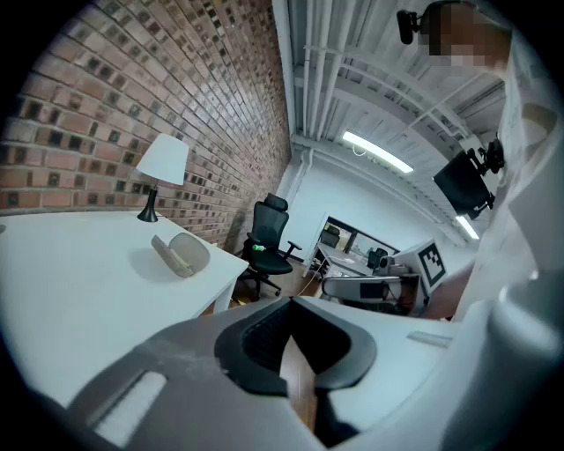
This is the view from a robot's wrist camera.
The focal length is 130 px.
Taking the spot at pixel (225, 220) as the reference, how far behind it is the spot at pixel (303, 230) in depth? 6.0ft farther.
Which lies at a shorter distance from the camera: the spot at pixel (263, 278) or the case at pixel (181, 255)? Closer: the case at pixel (181, 255)
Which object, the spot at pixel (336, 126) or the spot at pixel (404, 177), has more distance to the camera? The spot at pixel (404, 177) is farther.
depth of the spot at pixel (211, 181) Maybe 3.0ft.
